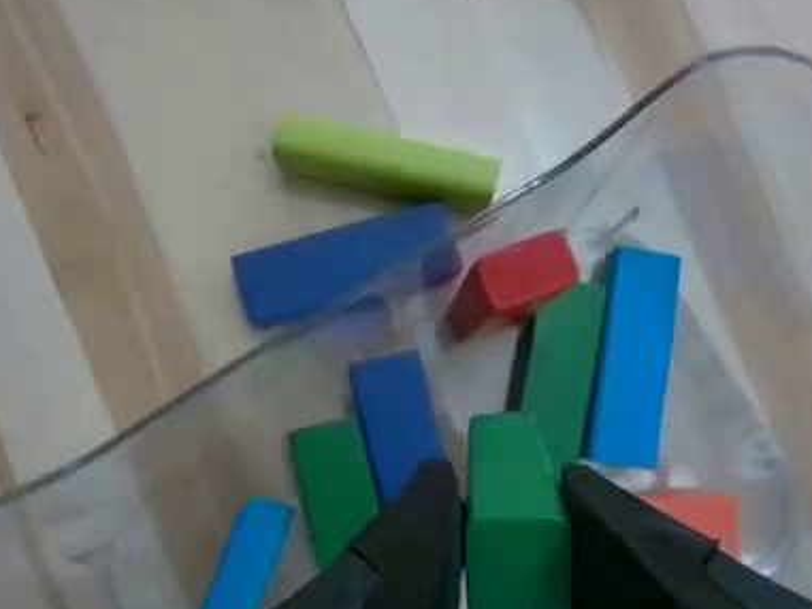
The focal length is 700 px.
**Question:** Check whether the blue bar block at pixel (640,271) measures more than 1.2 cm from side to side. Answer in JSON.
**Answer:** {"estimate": true}

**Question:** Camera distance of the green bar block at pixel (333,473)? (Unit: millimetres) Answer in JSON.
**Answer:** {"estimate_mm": 230}

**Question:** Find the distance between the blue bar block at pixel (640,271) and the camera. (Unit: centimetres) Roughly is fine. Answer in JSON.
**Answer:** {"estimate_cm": 24}

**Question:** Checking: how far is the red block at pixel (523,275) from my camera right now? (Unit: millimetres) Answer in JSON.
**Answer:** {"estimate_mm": 179}

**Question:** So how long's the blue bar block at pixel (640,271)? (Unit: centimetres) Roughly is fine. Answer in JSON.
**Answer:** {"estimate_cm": 8}

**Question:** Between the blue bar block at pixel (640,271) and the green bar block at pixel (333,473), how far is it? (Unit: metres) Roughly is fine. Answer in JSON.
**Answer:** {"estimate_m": 0.13}

